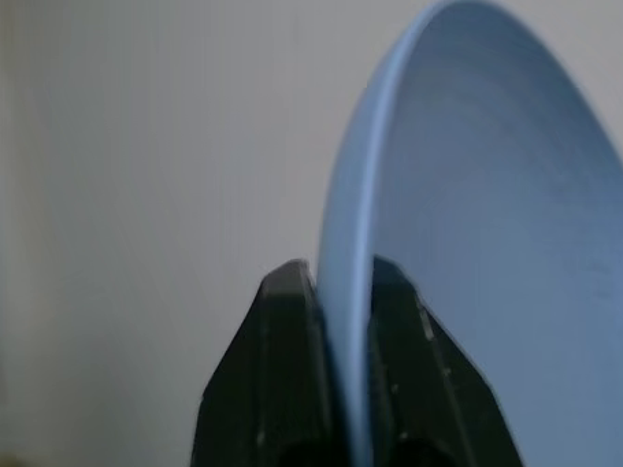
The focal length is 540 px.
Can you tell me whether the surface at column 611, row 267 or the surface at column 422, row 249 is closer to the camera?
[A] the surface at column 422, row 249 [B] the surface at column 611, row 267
A
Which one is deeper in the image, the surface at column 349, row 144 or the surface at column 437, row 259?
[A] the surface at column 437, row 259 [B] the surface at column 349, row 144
A
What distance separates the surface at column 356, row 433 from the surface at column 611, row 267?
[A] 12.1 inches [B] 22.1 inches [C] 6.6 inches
C
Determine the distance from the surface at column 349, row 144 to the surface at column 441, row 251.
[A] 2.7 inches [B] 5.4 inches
A
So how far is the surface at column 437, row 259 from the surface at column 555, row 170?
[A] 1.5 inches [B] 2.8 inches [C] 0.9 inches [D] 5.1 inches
B
